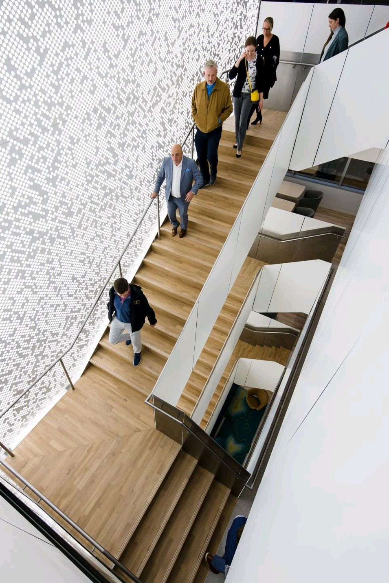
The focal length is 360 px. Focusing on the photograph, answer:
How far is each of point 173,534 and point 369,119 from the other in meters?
5.67

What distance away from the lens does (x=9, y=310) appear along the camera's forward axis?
3.69 m

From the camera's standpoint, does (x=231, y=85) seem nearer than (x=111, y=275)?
No

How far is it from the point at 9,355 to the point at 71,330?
981 mm

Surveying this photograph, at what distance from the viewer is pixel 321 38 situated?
682 cm

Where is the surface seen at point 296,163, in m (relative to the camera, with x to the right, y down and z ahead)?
(1.66, -2.09, 5.96)

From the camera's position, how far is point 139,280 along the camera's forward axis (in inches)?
216

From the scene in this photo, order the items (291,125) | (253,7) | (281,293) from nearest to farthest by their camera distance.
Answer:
1. (291,125)
2. (253,7)
3. (281,293)

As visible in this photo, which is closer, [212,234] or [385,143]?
[385,143]

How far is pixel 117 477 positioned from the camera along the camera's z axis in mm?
4271

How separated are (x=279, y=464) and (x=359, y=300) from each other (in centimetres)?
160

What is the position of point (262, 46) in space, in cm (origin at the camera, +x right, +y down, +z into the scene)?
(93, -337, 497)

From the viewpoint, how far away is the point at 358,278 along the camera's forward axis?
2334mm

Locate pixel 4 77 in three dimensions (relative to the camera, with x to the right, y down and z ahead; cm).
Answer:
(-155, -175, 288)

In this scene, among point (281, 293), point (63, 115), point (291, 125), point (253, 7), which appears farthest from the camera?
point (281, 293)

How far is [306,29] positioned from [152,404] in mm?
7282

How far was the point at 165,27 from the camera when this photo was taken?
4.55m

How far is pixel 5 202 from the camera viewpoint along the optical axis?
322 centimetres

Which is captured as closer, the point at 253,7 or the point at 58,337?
the point at 58,337

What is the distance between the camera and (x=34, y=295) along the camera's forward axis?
393 centimetres

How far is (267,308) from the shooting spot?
31.7 feet

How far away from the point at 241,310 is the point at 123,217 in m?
3.06

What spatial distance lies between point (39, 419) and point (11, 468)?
0.91 m
